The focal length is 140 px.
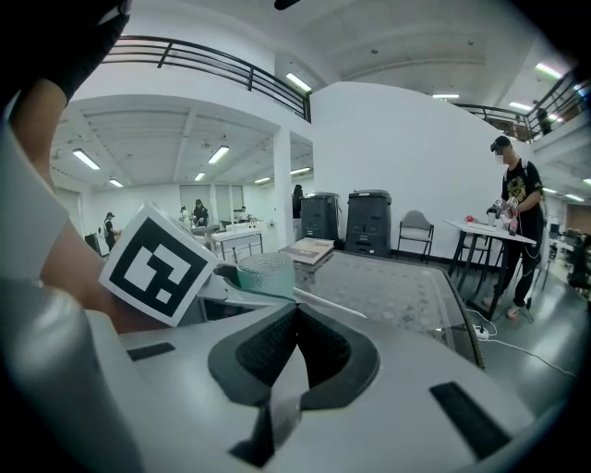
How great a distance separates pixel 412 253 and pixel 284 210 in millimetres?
2292

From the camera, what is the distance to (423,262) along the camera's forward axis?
1716 mm

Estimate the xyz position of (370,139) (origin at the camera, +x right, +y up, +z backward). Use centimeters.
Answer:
(129.3, 168.4, -199.1)

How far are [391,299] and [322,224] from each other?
72.84 inches

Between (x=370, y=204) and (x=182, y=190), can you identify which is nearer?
(x=370, y=204)

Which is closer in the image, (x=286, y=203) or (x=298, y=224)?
(x=286, y=203)

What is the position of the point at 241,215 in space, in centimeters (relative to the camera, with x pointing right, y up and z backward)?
(-223.0, 78.9, -538.4)

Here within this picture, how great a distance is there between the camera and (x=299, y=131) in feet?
7.71

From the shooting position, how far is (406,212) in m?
1.89

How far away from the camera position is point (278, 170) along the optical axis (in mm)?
2276

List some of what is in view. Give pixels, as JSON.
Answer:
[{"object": "cup", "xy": [267, 272]}]

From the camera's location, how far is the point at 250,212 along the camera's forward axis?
18.187 ft

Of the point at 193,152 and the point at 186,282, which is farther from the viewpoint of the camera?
the point at 193,152

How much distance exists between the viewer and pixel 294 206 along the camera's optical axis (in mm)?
2872

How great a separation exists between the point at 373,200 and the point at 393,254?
3.767 feet

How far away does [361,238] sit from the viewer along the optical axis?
1763mm

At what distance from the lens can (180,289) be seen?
0.278ft

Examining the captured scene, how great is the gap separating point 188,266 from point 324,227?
2.08m
